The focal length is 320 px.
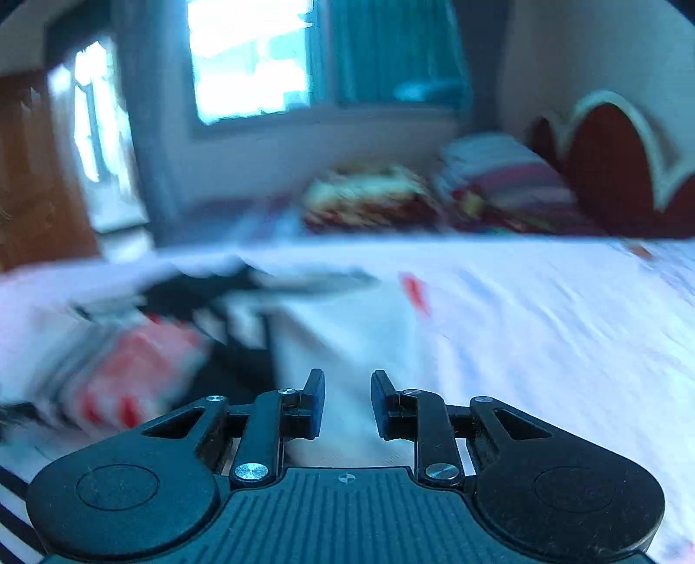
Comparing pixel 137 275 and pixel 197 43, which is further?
pixel 197 43

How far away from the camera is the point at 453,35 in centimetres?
121.9

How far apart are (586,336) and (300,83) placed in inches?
72.97

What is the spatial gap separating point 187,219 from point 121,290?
131.8cm

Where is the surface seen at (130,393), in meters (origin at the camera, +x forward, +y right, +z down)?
(0.176, -0.147, 0.063)

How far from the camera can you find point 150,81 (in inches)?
47.95

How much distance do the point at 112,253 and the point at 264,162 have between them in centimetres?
220.3

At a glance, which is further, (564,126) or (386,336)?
(564,126)

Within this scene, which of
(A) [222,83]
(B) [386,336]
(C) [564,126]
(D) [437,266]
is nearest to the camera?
(B) [386,336]

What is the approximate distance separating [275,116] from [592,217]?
5.385ft

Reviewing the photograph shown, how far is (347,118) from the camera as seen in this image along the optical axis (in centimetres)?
152.4

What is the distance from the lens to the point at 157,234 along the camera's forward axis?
5.412 feet

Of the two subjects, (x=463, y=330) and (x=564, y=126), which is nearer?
(x=463, y=330)

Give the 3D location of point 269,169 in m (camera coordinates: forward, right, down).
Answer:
(1.641, -0.437, -0.715)

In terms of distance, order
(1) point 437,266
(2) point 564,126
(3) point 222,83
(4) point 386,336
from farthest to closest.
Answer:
(3) point 222,83, (2) point 564,126, (1) point 437,266, (4) point 386,336

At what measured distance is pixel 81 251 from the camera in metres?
1.799

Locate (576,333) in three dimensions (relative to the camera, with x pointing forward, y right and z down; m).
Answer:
(0.232, 0.198, 0.029)

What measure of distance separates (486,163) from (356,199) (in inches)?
21.65

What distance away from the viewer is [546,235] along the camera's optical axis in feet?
3.258

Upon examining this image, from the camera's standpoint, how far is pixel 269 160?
161.7cm

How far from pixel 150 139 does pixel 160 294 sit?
1.659m

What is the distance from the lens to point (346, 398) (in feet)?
0.629

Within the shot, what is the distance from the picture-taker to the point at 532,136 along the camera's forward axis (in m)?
1.446
